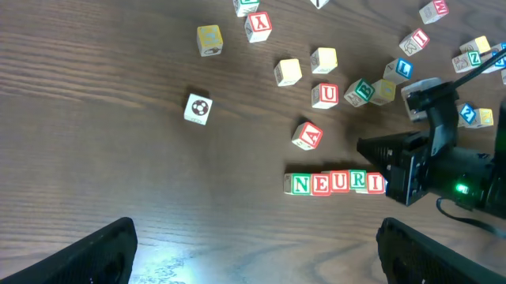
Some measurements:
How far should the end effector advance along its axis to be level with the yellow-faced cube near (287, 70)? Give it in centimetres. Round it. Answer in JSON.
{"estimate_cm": 32}
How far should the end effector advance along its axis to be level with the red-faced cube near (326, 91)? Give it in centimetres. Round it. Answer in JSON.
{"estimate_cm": 31}
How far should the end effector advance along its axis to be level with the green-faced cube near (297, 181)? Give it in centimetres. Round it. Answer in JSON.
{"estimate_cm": 23}
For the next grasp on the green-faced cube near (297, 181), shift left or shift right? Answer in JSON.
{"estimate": "right"}
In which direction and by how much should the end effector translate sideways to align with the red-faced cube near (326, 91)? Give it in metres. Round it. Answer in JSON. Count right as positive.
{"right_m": 0.11}
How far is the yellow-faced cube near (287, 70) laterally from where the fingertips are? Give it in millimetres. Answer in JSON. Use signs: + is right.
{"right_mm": 48}
